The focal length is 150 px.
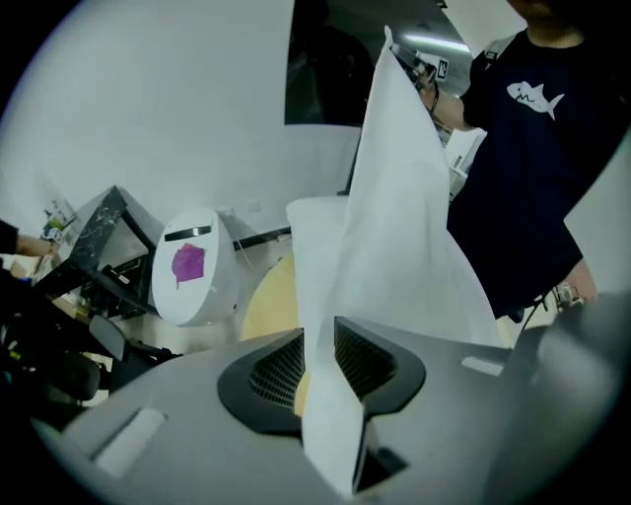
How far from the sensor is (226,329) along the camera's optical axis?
2.663 ft

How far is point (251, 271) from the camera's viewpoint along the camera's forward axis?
109.6 cm

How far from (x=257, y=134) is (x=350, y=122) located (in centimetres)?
50.9

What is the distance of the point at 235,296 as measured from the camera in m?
0.87

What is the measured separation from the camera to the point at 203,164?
0.62 metres

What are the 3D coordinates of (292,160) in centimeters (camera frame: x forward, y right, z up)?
(85.2, -16.3, 54.6)

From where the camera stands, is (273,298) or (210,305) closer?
(273,298)

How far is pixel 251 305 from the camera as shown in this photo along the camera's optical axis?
0.31 meters

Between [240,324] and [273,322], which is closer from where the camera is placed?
[273,322]

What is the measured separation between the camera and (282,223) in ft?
3.94

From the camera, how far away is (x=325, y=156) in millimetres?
927

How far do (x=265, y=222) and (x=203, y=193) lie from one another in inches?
19.21

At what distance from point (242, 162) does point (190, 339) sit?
117.9cm

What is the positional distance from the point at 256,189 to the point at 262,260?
0.56 m

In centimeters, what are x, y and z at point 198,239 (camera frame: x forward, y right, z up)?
(64.6, -61.3, 4.1)

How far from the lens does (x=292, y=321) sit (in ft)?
0.99

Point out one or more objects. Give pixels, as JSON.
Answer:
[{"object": "tall sheet", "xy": [394, 227]}]

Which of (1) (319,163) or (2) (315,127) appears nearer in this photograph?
(2) (315,127)
